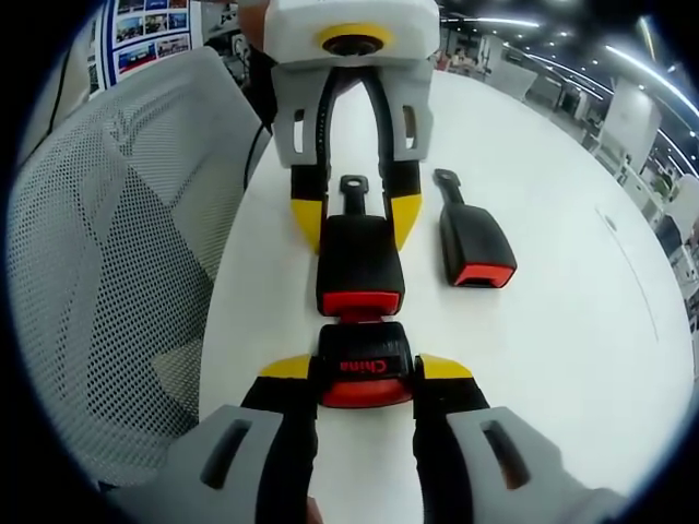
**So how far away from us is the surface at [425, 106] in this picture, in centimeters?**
11.3 centimeters.

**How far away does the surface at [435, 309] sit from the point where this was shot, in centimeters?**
15.7 centimeters.

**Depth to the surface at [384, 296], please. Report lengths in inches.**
5.2 inches.

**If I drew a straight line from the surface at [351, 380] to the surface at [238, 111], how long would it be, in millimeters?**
330 millimeters.

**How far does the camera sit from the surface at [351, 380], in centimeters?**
10.6 centimeters.

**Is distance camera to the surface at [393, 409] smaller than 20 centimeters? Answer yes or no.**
Yes.

